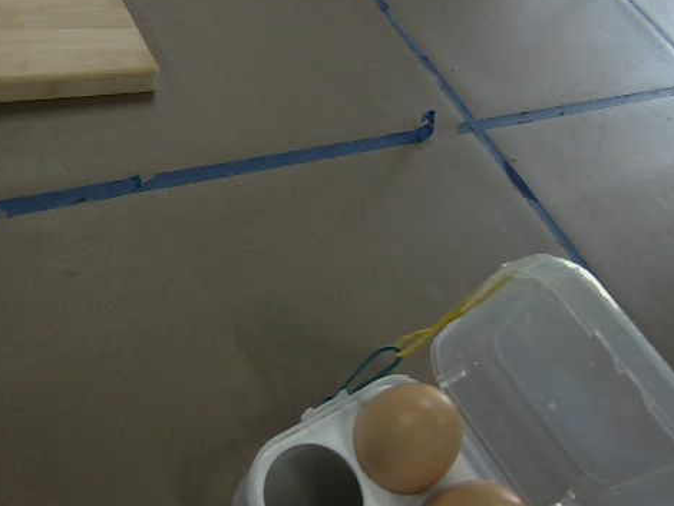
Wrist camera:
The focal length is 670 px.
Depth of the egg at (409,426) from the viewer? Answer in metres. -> 0.268 metres.
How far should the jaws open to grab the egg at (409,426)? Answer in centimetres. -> 4.5 centimetres.
